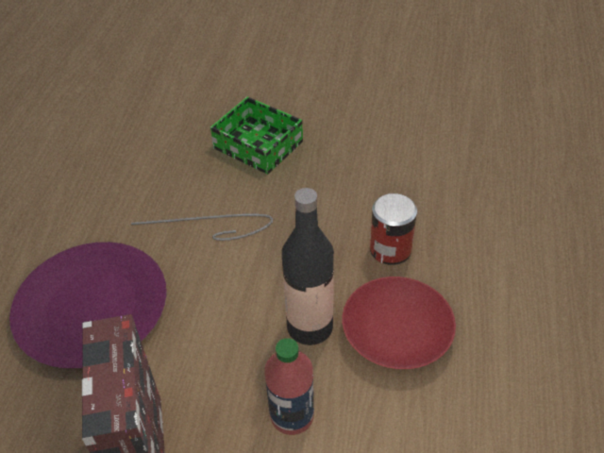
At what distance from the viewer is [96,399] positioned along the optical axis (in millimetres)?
831

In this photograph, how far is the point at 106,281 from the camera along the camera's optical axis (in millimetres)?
1232

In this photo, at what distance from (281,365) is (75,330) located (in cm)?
41.9

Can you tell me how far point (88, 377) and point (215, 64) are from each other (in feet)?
3.300

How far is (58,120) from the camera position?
155.2cm

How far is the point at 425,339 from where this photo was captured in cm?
113.7

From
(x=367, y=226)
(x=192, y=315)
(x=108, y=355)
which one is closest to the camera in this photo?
(x=108, y=355)

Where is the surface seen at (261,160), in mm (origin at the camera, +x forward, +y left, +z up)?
(1395, 79, 130)

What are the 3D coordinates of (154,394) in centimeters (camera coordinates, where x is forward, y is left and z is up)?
(100.8, 21.2, -24.2)

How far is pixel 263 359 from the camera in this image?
1.123m

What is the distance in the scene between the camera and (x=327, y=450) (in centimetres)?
101.7

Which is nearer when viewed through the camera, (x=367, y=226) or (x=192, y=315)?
(x=192, y=315)

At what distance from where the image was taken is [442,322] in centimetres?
114.2

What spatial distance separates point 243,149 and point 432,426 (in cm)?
65.5

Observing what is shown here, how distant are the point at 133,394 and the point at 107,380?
0.041m

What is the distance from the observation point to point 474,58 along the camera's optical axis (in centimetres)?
166.2

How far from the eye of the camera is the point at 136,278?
123.0 cm

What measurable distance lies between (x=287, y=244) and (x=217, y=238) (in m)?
0.315

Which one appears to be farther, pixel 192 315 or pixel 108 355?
pixel 192 315

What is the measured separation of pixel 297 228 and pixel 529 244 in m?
0.504

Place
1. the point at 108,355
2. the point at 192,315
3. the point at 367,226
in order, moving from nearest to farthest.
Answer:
the point at 108,355 < the point at 192,315 < the point at 367,226

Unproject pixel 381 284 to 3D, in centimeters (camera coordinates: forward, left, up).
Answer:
(118.6, -13.3, -9.7)
